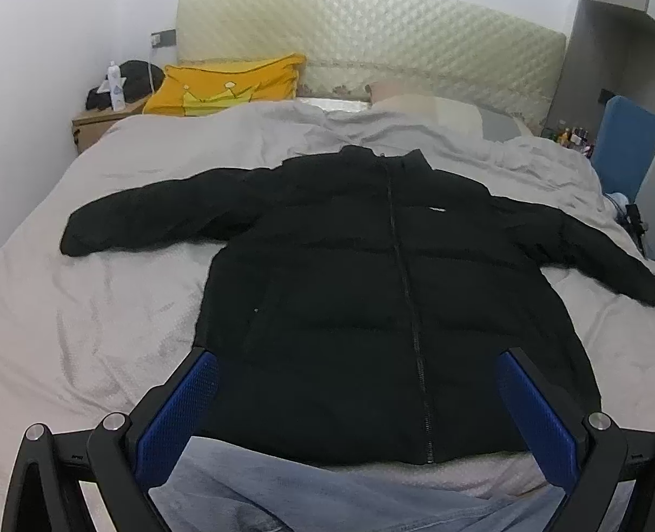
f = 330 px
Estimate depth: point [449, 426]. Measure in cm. 31.6 cm.
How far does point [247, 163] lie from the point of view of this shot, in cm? 77.3 cm.
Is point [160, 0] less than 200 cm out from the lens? Yes.
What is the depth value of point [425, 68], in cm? 118.1 cm.
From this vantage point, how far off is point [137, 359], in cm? 40.6 cm.
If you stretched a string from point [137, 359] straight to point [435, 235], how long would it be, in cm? 53.5 cm.
